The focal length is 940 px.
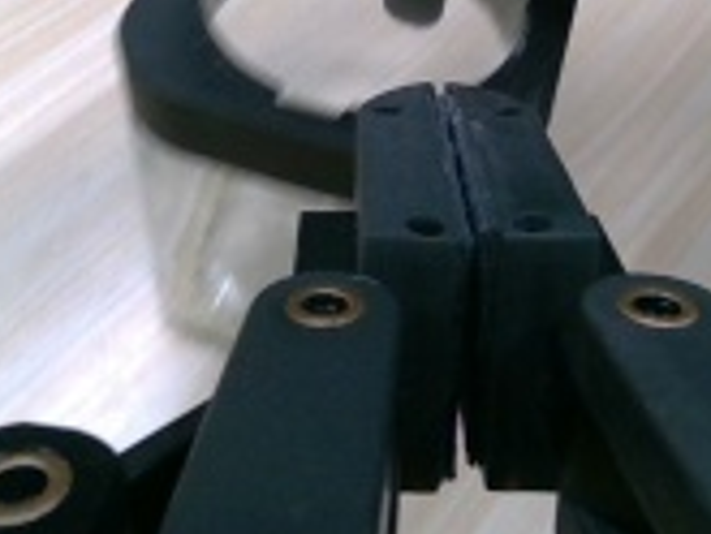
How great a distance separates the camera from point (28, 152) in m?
0.242

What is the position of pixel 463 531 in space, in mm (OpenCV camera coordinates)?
(22, 54, 199)

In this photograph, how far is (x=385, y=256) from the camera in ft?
0.268

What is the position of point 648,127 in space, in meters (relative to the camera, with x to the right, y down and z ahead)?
(0.084, -0.040, 0.265)

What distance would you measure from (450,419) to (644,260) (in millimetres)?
171

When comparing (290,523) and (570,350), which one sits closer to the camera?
(290,523)

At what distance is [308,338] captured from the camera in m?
0.072

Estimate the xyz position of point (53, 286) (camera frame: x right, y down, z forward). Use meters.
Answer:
(-0.071, 0.004, 0.222)

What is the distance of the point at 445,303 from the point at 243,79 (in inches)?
3.06

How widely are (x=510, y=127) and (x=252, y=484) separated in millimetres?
55

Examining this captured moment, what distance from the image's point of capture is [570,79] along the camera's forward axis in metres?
0.273

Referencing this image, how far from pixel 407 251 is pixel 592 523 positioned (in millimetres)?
27

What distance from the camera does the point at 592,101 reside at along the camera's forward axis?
0.269 metres

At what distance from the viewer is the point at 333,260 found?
92 mm

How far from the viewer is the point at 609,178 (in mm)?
253

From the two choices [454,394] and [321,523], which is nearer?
[321,523]

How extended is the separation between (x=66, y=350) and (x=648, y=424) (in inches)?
6.79

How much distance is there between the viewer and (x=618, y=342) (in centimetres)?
7.1

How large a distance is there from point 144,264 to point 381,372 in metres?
0.168

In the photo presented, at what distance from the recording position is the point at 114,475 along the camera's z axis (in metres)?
0.062
